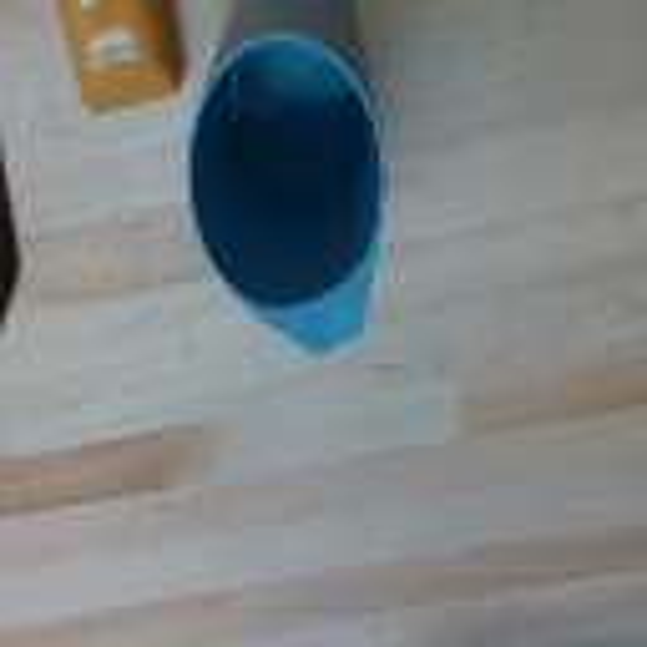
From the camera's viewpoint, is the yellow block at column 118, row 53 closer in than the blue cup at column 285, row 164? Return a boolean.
True
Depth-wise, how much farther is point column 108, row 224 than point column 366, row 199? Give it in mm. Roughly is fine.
Roughly 80mm.
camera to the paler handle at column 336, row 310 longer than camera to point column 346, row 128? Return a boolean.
False
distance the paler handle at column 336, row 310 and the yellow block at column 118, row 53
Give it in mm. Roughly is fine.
Roughly 135mm.
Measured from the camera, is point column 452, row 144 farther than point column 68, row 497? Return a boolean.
False
